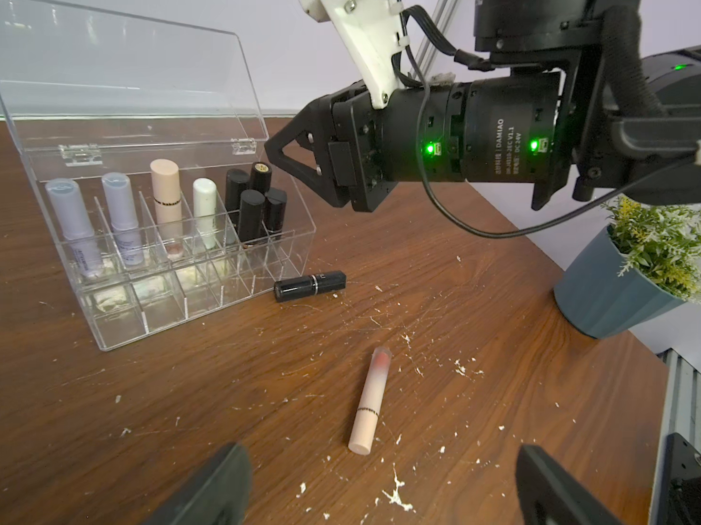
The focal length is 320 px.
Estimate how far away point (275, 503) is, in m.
0.224
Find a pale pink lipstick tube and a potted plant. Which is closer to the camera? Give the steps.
Pale pink lipstick tube: at (369, 404), depth ≈ 27.5 cm
Potted plant: at (613, 285), depth ≈ 42.4 cm
Depths: 27.5 < 42.4
Closer: pale pink lipstick tube
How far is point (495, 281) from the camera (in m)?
0.492
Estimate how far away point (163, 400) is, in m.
0.237
